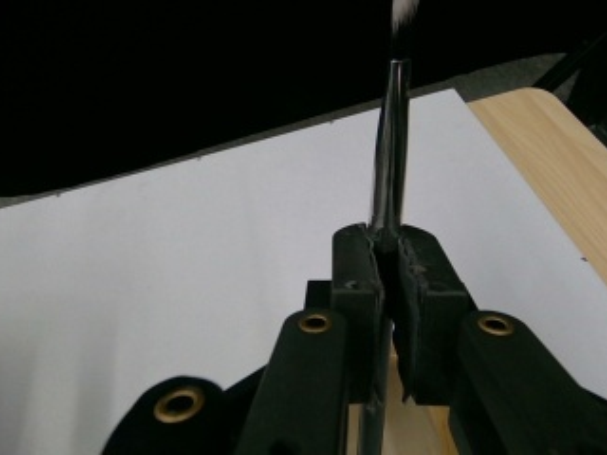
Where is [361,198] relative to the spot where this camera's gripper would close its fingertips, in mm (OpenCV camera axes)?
(27, -32, 209)

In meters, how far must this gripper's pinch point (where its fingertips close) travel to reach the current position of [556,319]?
0.193

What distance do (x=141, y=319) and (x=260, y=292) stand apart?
0.084 meters

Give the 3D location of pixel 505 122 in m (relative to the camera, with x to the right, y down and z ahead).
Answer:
(0.190, -0.099, 0.371)

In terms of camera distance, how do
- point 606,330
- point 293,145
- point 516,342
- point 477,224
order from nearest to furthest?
point 516,342
point 606,330
point 477,224
point 293,145

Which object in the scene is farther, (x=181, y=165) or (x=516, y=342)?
(x=181, y=165)

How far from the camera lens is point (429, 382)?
7.6cm

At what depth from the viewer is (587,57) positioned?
96.1 cm

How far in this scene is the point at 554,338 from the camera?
233mm

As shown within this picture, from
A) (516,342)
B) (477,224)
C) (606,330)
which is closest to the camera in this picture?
(516,342)

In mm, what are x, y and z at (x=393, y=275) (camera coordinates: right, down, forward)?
(22, 11, 97)

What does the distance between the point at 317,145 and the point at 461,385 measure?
1.018ft

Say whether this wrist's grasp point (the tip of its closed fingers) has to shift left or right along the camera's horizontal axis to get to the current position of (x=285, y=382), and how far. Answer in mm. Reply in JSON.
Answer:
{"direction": "left", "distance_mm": 21}

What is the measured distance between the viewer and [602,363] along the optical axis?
221 millimetres

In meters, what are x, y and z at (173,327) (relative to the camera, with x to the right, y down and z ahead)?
(-0.087, 0.067, 0.284)

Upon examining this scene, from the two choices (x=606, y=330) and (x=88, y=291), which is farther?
(x=88, y=291)

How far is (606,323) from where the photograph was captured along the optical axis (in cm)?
23.3

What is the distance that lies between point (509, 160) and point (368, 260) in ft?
0.919

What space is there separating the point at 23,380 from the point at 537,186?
401 millimetres

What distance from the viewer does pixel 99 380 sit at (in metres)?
0.272

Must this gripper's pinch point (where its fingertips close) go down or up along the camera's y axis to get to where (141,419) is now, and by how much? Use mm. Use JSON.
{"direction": "down", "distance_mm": 17}

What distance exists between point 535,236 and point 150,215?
29.6 centimetres

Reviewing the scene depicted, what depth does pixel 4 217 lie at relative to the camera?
37.3cm

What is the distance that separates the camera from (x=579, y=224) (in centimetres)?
29.9

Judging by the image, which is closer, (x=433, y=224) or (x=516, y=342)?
(x=516, y=342)

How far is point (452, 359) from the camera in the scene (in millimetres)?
74
